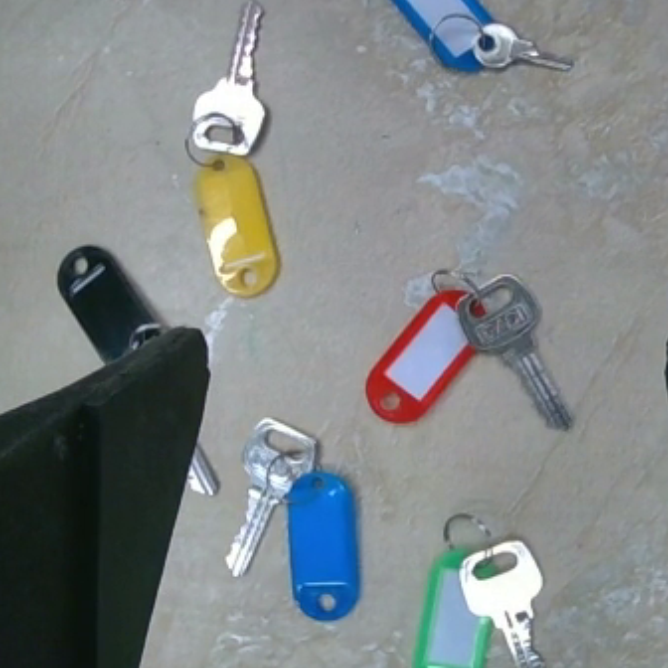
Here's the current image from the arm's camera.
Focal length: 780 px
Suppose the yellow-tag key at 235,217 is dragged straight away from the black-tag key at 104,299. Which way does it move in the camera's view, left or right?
Right
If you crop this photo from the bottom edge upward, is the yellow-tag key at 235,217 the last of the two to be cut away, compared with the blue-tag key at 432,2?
No
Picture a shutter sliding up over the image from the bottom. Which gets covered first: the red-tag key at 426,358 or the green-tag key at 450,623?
The green-tag key
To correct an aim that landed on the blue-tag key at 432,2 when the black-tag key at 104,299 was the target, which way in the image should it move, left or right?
Left
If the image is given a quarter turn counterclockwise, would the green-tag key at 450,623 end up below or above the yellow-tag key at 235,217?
Above
